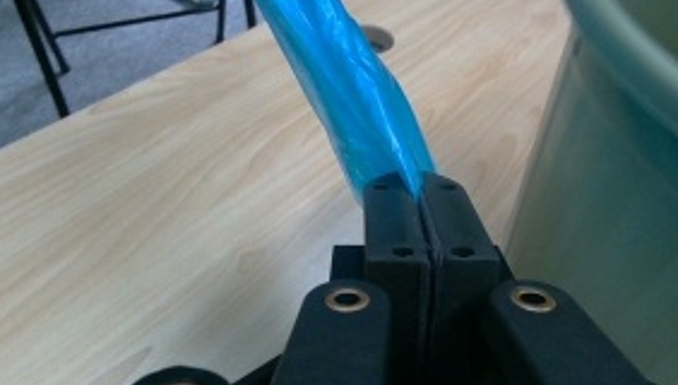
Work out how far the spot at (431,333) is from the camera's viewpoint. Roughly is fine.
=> The depth is 0.08 m.
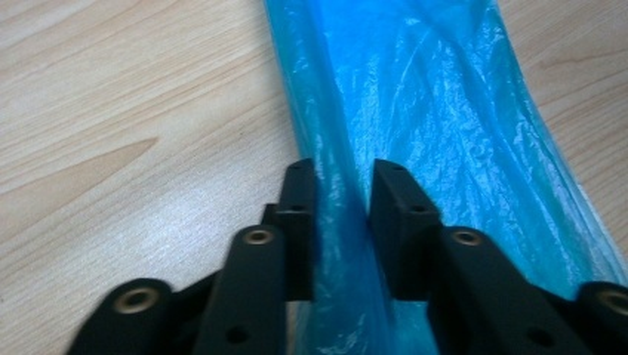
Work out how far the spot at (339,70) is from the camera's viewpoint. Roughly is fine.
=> The depth is 0.12 m.
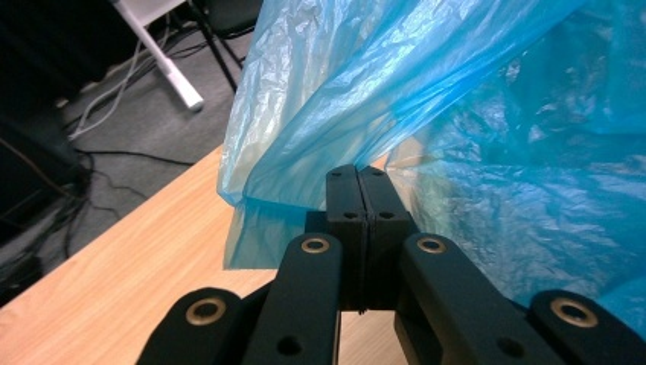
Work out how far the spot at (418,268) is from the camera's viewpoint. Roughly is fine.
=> The depth is 0.07 m.
